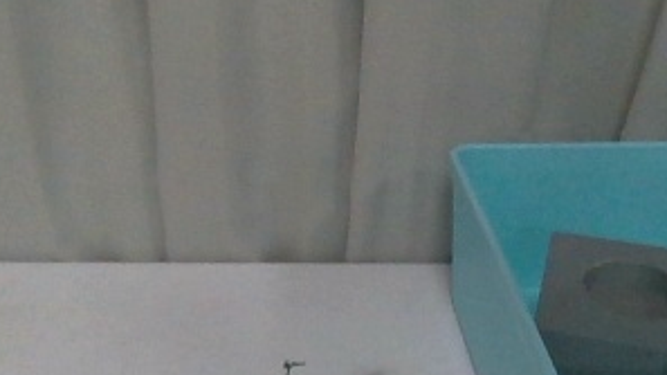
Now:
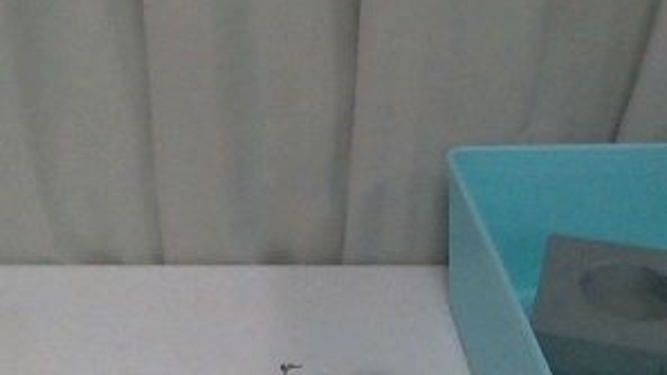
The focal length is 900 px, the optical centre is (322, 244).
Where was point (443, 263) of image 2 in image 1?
[446, 261]
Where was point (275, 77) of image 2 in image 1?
[278, 75]
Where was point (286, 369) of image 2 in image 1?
[289, 366]
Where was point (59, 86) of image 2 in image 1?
[63, 83]
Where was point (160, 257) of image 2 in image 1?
[163, 254]
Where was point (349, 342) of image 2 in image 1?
[352, 340]
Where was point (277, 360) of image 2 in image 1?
[280, 357]
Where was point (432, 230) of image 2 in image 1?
[436, 227]
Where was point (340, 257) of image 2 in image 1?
[343, 254]
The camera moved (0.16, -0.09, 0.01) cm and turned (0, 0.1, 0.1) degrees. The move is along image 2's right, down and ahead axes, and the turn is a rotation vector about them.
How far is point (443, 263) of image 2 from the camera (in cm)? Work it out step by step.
Match in image 1: (446, 261)
Lens distortion: small
Corrected for the turn = (446, 261) rotated by (0, -0.1, -0.1) degrees = (444, 261)
Disparity in y = 261 - 263 = -2 px, too small to triangulate
Depth by eye ≈ 61.4 cm
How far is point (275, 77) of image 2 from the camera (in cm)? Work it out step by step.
Match in image 1: (278, 75)
Lens distortion: small
Corrected for the turn = (278, 75) rotated by (0, -0.1, -0.1) degrees = (276, 75)
Disparity in y = 75 - 77 = -2 px, too small to triangulate
Depth by eye ≈ 52.8 cm
